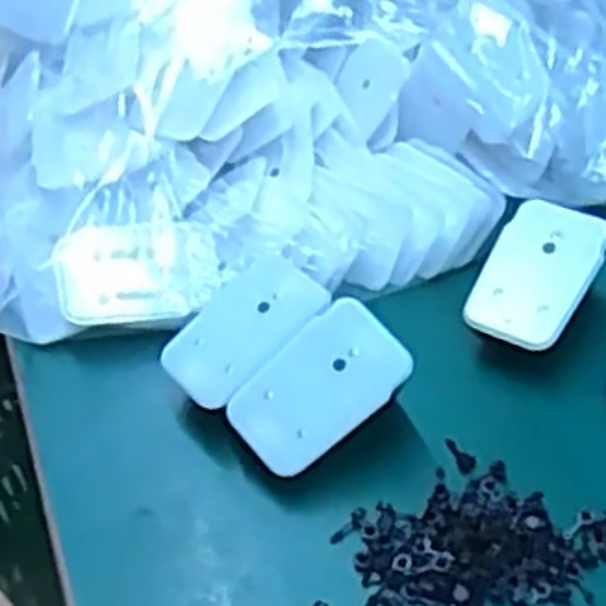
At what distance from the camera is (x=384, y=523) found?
390mm

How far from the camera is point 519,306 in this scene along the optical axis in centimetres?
43.8

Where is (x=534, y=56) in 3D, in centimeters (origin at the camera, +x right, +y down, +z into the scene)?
(10.8, -11.4, 49.2)

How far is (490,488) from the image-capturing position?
39.7 centimetres

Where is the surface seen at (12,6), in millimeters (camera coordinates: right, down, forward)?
(-156, -158, 586)

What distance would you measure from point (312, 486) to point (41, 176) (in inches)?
7.89

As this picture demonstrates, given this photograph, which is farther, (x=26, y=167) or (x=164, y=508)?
(x=26, y=167)

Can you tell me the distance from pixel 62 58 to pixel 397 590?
13.22 inches

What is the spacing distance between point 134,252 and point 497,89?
0.601 feet

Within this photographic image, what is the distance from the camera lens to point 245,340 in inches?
16.96

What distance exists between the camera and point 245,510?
406mm

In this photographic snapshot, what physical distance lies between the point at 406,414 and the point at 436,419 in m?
0.013

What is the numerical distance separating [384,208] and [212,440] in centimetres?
14.2

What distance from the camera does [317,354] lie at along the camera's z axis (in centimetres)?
41.2

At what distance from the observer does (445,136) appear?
20.28 inches

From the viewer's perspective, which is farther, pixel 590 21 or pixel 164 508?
pixel 590 21

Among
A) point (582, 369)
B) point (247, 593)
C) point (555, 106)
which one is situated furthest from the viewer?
point (555, 106)

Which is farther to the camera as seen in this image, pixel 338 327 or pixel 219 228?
pixel 219 228

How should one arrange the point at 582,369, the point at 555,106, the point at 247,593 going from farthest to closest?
1. the point at 555,106
2. the point at 582,369
3. the point at 247,593

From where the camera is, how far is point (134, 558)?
394 mm

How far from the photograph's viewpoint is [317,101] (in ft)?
1.736

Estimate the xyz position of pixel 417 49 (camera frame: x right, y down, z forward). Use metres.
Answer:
(0.056, -0.121, 0.512)

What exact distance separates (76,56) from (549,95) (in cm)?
23.1
